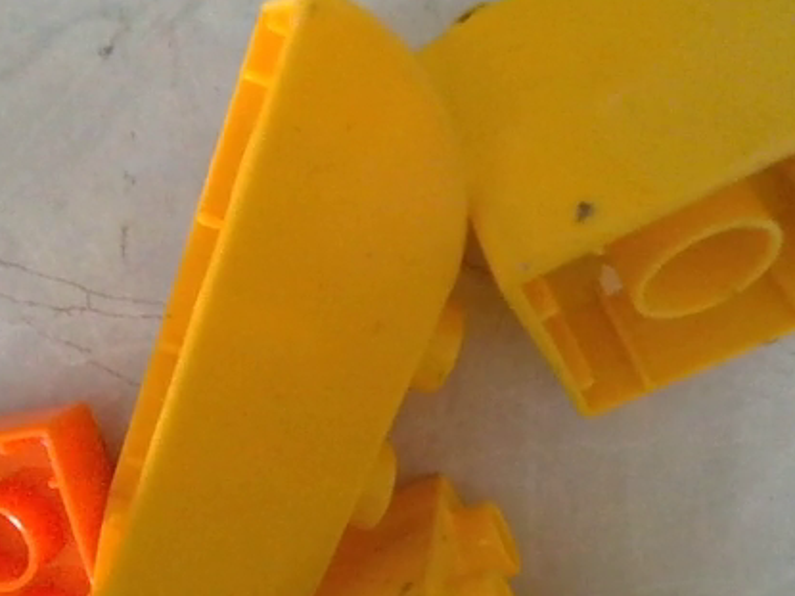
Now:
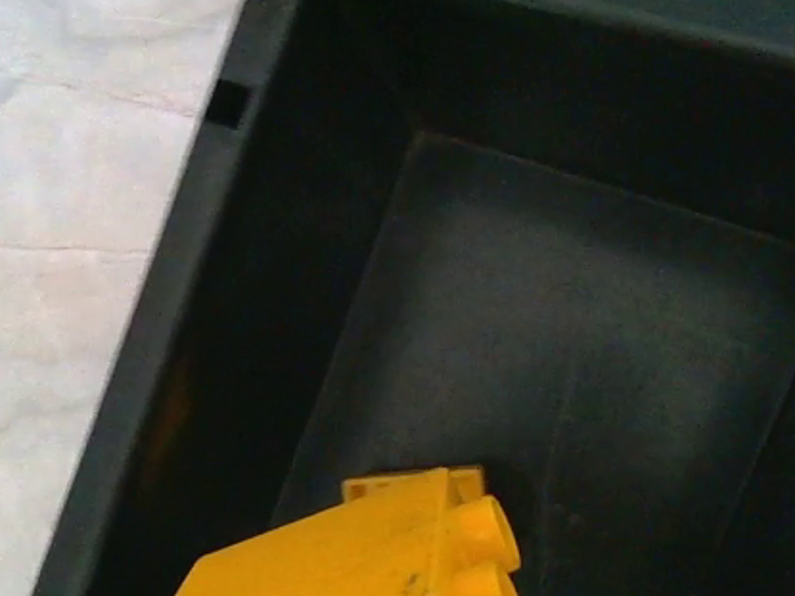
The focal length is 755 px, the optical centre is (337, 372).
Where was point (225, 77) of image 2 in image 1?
out of view
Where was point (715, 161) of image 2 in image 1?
out of view
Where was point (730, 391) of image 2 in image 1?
out of view
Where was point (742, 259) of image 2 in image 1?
out of view
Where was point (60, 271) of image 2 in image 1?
out of view
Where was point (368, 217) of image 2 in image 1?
out of view
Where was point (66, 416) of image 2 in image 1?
out of view
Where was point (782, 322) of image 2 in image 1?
out of view
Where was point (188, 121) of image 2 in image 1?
out of view
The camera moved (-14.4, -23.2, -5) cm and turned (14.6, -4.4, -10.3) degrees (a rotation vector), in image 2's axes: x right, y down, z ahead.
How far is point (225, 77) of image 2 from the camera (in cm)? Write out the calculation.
Same point in image 1: out of view, so can't triangulate
Depth by eye ≈ 11.6 cm
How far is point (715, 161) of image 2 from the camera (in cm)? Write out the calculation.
Same point in image 1: out of view, so can't triangulate
Depth by eye ≈ 13.5 cm
